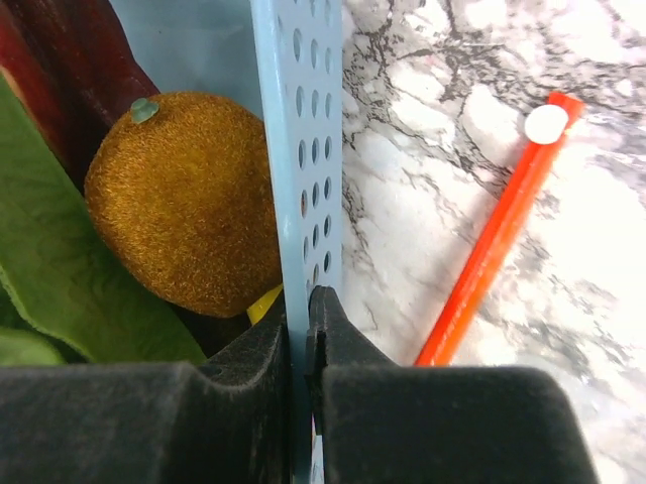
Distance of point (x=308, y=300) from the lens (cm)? 11 cm.
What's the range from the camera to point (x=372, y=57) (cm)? Depth: 18 cm.
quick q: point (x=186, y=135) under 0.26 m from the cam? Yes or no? Yes.
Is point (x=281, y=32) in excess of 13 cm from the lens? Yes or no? No.
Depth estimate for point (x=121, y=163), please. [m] 0.14 m or so.
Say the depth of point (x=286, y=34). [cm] Its depth is about 10 cm.
